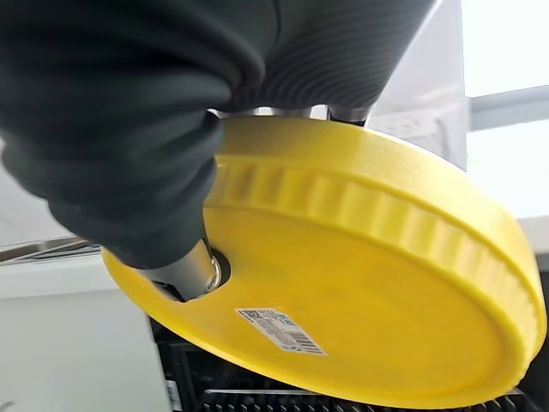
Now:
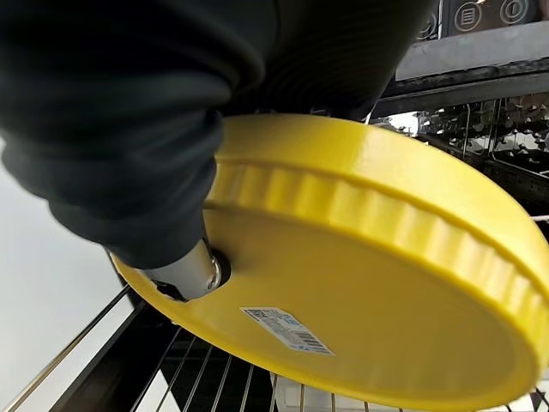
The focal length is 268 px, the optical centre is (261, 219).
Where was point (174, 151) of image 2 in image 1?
on the gripper
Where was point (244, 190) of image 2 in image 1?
moved
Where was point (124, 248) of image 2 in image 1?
on the gripper
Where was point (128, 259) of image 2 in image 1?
on the gripper
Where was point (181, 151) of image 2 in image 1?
on the gripper
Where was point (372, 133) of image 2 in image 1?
moved
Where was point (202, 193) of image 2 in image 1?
on the gripper
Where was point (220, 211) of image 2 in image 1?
on the gripper
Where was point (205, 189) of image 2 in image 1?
on the gripper
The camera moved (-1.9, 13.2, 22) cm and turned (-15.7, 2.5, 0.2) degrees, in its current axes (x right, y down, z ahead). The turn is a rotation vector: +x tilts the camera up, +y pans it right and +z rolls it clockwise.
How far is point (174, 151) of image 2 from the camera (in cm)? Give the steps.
Match in image 1: it moves with the camera, so can't triangulate
Depth by eye ≈ 5.2 cm
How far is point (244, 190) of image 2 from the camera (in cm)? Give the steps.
Match in image 1: it moved, so can't triangulate
Depth by eye ≈ 7.9 cm
